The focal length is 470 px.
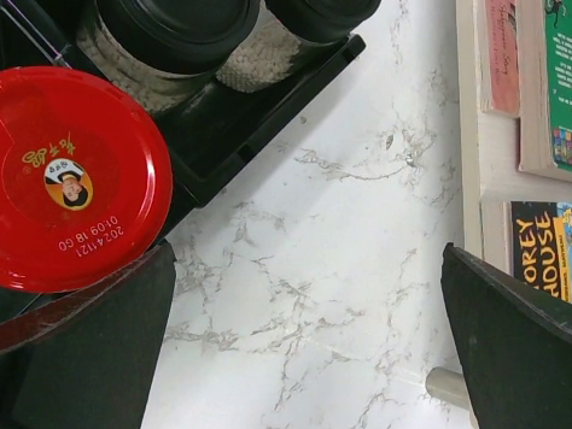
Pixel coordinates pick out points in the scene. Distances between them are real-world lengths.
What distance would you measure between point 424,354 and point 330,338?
94 millimetres

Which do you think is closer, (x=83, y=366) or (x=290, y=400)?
(x=83, y=366)

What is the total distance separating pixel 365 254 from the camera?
14.13 inches

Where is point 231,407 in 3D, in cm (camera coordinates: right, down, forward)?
(-3.4, 12.1, 30.4)

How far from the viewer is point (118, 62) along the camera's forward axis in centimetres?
20.1

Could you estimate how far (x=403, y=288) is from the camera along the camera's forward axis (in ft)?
1.23

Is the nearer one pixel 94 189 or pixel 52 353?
pixel 52 353

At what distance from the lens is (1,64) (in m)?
0.22

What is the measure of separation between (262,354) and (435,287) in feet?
0.53

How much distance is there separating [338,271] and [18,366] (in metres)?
0.28

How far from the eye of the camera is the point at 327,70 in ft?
0.83

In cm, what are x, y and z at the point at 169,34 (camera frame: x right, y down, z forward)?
(-4.4, -6.8, 17.7)

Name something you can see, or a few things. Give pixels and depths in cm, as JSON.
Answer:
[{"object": "red-capped jar", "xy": [48, 176], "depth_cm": 13.7}]

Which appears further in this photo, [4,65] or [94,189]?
[4,65]

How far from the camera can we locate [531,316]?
0.09 m

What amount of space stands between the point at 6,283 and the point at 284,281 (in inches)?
8.20

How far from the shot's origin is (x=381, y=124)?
37.3cm

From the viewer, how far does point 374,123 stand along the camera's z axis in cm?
37.0
